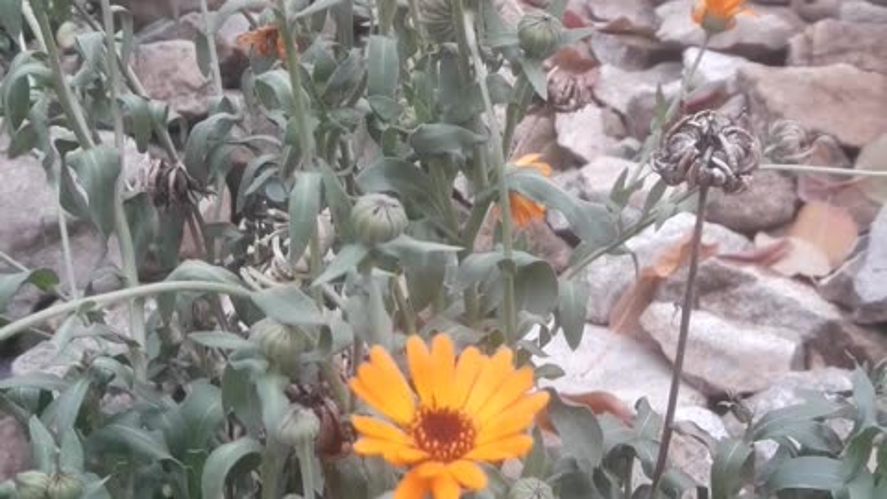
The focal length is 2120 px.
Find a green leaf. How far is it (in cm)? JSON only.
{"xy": [98, 183], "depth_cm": 67.5}
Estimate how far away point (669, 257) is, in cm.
97.3
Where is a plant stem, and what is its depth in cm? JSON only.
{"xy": [682, 342], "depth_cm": 67.6}
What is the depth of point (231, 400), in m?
0.640
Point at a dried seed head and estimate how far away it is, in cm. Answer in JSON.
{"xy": [708, 152], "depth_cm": 64.4}
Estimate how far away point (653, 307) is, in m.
0.957
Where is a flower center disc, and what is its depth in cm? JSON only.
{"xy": [442, 433], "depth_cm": 56.2}
